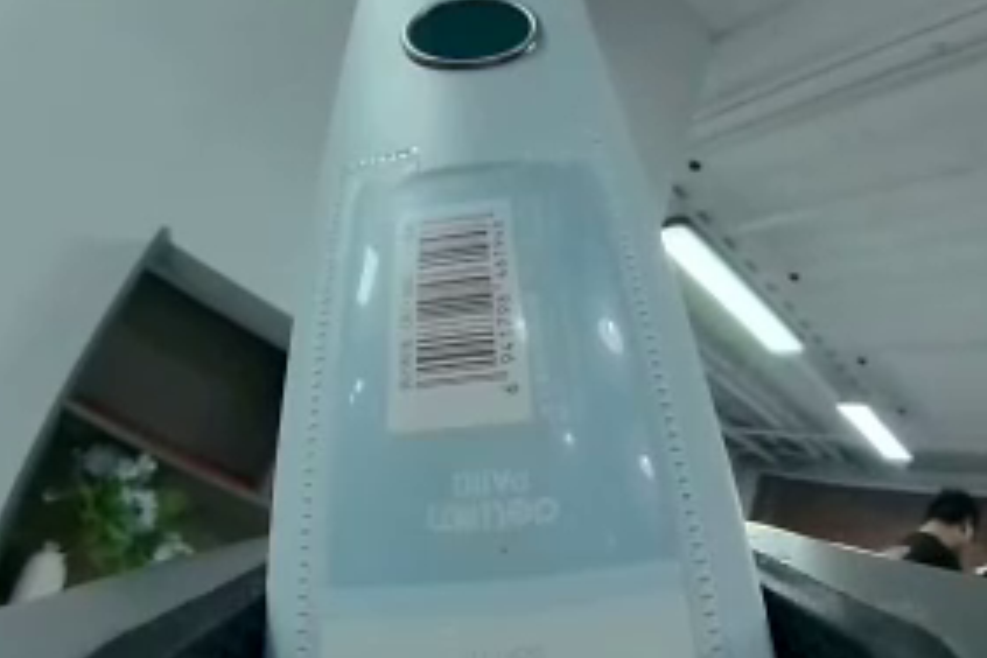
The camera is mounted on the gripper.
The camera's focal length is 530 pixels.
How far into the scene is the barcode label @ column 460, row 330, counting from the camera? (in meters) 0.095m
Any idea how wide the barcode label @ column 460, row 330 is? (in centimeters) 2.3cm
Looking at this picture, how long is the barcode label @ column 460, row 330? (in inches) 1.6in
